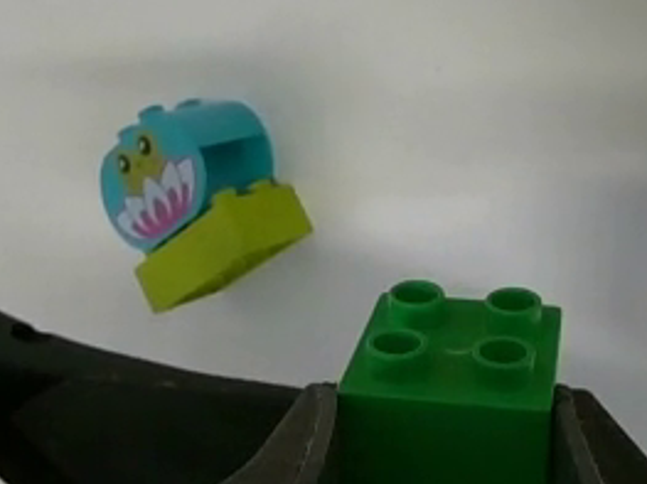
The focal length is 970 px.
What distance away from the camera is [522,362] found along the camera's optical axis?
0.137 metres

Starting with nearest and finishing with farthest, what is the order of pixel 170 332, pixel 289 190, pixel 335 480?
pixel 335 480 → pixel 289 190 → pixel 170 332

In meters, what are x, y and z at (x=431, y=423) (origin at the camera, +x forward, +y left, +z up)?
(0.136, -0.015, -0.026)

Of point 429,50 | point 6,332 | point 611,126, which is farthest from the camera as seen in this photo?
point 429,50

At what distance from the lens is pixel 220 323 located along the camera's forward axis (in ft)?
1.291

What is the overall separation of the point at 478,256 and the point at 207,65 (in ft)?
0.421

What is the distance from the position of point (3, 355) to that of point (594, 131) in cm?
15.5

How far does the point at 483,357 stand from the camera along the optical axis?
0.143m

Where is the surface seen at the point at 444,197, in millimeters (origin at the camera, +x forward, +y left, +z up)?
(298, -38, 14)

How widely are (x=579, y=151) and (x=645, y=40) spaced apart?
0.036m

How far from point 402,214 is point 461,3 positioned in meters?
0.071

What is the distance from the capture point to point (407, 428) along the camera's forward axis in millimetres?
137

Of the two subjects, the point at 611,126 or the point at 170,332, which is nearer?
the point at 611,126

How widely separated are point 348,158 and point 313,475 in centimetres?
22.4

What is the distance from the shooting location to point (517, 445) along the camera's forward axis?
0.134m

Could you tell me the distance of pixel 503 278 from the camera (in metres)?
0.289

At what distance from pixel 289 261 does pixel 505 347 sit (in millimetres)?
215

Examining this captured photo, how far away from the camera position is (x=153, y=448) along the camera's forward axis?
0.220m

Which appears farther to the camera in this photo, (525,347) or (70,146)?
(70,146)

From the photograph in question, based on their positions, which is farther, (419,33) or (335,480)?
(419,33)

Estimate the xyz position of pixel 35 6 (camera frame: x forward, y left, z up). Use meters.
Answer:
(0.424, 0.117, 0.098)

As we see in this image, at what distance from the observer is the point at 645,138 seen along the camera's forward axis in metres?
0.245

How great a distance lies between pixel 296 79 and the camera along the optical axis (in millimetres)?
330
